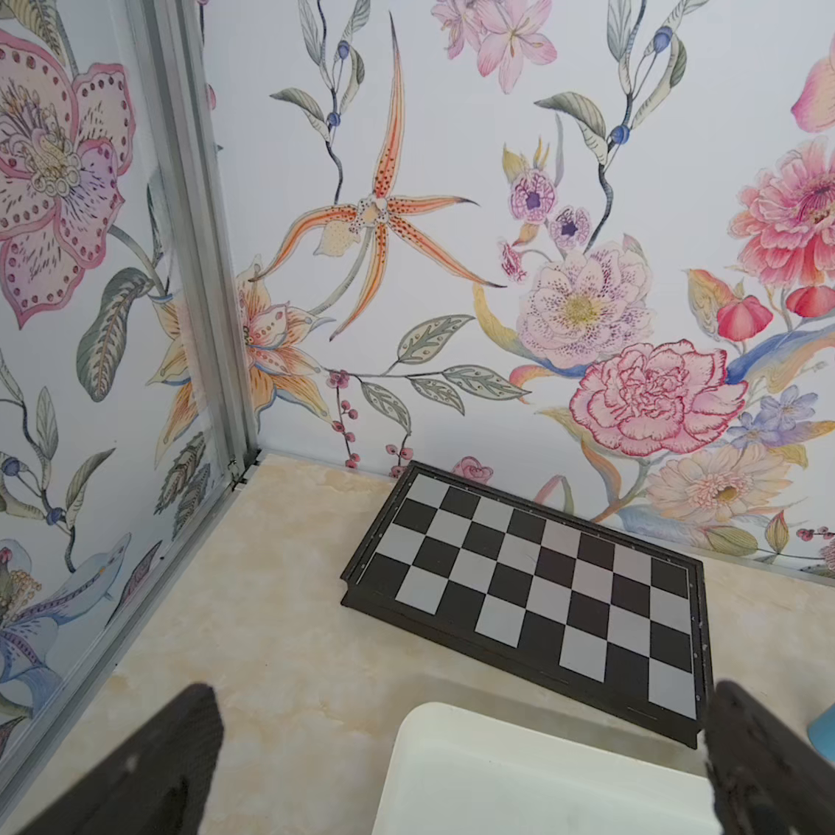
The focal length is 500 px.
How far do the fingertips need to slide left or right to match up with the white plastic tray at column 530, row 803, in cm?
I'd say 4.6 centimetres to the right.
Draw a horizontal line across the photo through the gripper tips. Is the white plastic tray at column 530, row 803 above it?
No.
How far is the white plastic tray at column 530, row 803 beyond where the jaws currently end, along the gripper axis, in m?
0.138 metres more.
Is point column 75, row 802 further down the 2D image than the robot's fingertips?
Yes.
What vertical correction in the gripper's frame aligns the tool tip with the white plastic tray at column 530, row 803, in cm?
Go 28.7 centimetres down.
